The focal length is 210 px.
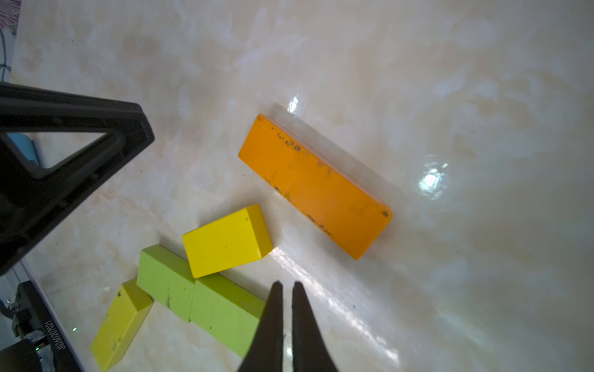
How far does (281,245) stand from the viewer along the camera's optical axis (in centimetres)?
13.5

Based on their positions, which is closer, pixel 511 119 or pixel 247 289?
pixel 511 119

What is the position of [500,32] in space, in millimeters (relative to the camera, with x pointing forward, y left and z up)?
(92, -93, 61)

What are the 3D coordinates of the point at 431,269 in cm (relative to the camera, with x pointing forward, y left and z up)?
(10.3, -7.0, -4.1)

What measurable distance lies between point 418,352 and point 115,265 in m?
0.26

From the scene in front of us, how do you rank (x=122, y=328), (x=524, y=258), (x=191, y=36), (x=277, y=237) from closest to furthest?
(x=524, y=258) < (x=277, y=237) < (x=191, y=36) < (x=122, y=328)

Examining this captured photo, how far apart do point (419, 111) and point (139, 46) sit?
22.9 centimetres

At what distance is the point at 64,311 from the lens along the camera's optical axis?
252mm

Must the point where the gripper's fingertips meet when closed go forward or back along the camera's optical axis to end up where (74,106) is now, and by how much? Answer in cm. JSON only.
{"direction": "back", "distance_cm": 1.9}

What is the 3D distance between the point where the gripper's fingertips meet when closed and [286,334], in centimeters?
5.8

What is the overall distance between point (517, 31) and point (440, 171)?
0.06 meters

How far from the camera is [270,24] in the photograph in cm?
13.4

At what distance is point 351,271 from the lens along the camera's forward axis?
11.8cm

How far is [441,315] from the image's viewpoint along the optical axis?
0.10 metres

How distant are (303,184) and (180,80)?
134 millimetres

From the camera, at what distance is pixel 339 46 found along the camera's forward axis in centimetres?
11.8

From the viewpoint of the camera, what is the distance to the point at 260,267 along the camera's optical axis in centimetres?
14.2

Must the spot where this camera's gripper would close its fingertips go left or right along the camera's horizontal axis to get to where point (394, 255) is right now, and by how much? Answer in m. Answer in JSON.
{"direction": "right", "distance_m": 0.054}

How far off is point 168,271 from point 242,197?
0.08 meters

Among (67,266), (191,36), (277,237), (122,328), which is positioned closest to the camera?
(277,237)

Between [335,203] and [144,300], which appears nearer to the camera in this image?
[335,203]

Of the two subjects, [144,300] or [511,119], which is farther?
[144,300]

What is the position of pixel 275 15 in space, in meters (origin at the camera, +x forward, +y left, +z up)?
(0.133, 0.010, 0.098)

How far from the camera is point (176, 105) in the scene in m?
0.17

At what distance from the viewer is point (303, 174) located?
0.370ft

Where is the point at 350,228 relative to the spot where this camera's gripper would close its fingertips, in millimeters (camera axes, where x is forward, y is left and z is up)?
(9, -29, 28)
